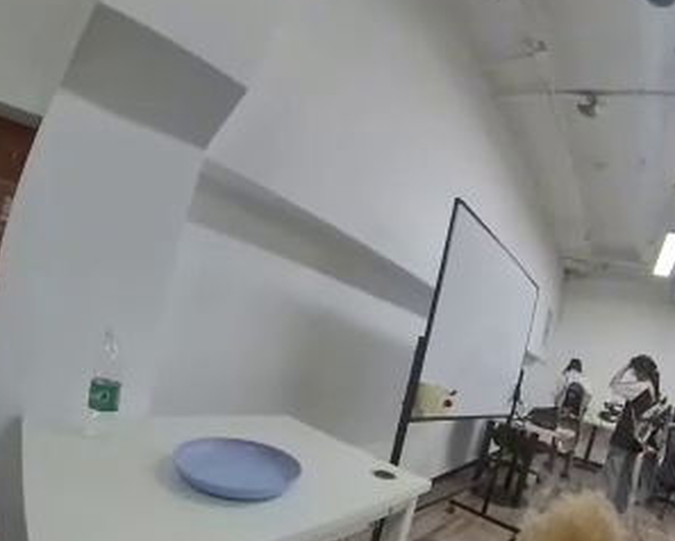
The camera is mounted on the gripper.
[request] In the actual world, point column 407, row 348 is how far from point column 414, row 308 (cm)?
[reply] Approx. 25.7 centimeters.
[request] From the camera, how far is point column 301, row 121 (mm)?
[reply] Approx. 1433 millimeters.
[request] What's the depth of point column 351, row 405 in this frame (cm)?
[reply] Approx. 168.8 centimeters.
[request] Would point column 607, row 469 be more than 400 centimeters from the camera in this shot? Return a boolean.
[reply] False
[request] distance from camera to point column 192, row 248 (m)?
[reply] Approx. 1.179 meters.
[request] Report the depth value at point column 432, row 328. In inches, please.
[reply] Approx. 52.3 inches.
